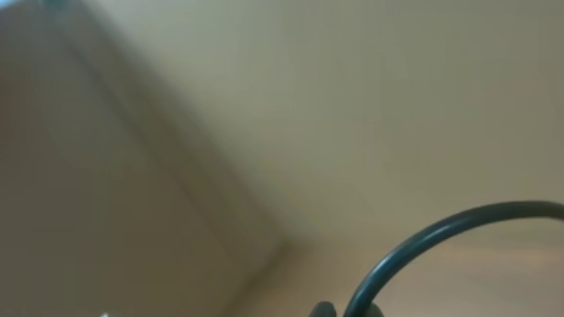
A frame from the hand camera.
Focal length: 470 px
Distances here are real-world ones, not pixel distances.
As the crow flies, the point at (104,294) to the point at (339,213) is 472 millimeters.
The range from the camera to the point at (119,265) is 960 millimeters.
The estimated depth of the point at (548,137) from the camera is 543 millimeters.
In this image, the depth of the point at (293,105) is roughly 818 millimeters.
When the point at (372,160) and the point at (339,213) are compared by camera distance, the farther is the point at (339,213).
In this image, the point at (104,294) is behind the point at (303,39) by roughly 230 millimeters.
